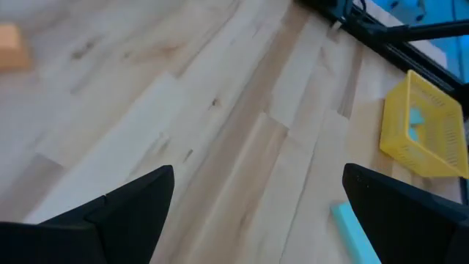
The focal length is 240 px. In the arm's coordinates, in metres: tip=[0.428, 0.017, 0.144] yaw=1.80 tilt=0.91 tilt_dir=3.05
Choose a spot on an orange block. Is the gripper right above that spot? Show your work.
Orange block: at (15, 58)
Going straight down, the gripper lands at: (192, 221)
Error right in the picture ≈ -0.184 m
Error up in the picture ≈ 0.134 m
Picture right, in the arm's axes = (cos(yaw), sin(yaw)) = (cos(1.80), sin(1.80)) = (-0.227, 0.974)
Picture up, in the arm's axes = (-sin(yaw), cos(yaw)) = (-0.974, -0.227)
Move = error right × picture right + error up × picture up = -0.184 × (-0.227, 0.974) + 0.134 × (-0.974, -0.227) = (-0.089, -0.210) m
New position = tip + move = (0.428, 0.017) + (-0.089, -0.210) = (0.339, -0.193) m
Distance to move = √((-0.089)² + (-0.210)²) = 0.228 m
Lined up (within 0.02 m)? 0.228 ≥ 0.02, so no
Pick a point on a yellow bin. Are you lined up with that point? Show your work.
Yellow bin: at (432, 156)
Going straight down, the gripper lands at: (192, 221)
Error right in the picture ≈ 0.308 m
Error up in the picture ≈ 0.089 m
Picture right, in the arm's axes = (cos(yaw), sin(yaw)) = (cos(1.80), sin(1.80)) = (-0.227, 0.974)
Picture up, in the arm's axes = (-sin(yaw), cos(yaw)) = (-0.974, -0.227)
Move = error right × picture right + error up × picture up = 0.308 × (-0.227, 0.974) + 0.089 × (-0.974, -0.227) = (-0.157, 0.280) m
New position = tip + move = (0.428, 0.017) + (-0.157, 0.280) = (0.271, 0.297) m
Distance to move = √((-0.157)² + 0.280²) = 0.321 m
Lined up (within 0.02 m)? 0.321 ≥ 0.02, so no
